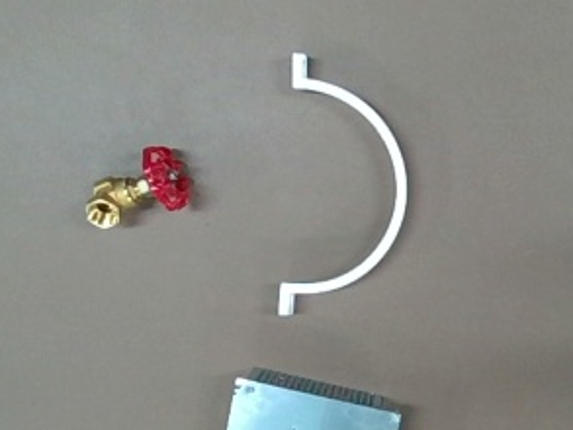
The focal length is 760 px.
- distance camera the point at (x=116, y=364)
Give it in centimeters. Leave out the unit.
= 63.6
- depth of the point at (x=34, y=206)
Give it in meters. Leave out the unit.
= 0.636
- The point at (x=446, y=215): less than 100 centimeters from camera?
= Yes.
